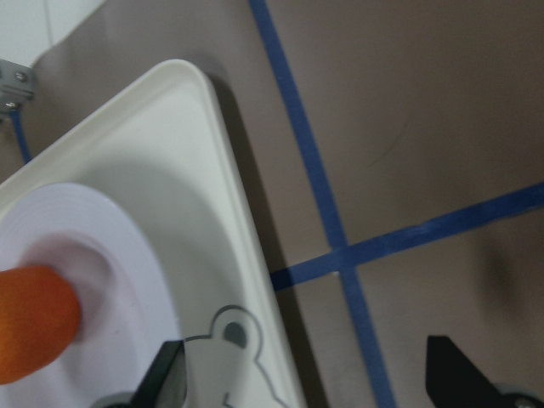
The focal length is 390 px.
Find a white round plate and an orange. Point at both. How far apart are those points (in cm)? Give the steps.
White round plate: at (66, 227), depth ≈ 25.5 cm
Orange: at (40, 312), depth ≈ 24.5 cm
Offset in the image plane ≈ 5.4 cm
Depth offset = 25.5 − 24.5 = 1.0 cm
Total distance = √(offset in the image plane² + depth offset²) = √(5.4² + 1.0²) = 5.5 cm
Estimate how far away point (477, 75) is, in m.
0.183
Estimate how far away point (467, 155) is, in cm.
18.4
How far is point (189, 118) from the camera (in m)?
0.243
